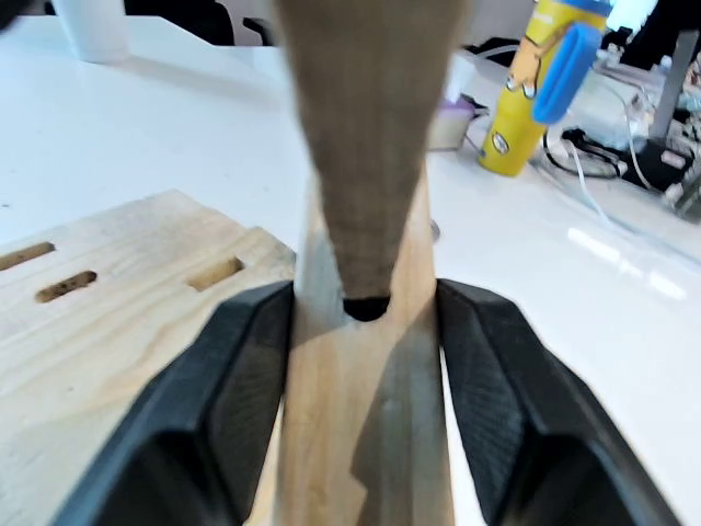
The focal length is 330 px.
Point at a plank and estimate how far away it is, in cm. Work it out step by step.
Position in the image: (364, 444)
Opposite edges: (291, 351), (437, 351)
Apparent size = 437 - 291 = 146 px
Actual size: about 3.9 cm
Depth = focal length * actual size / apparent size = 330 * 3.9 / 146 = 8.8 cm
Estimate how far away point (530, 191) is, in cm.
46.9
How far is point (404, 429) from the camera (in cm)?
8.2
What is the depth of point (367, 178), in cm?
4.5
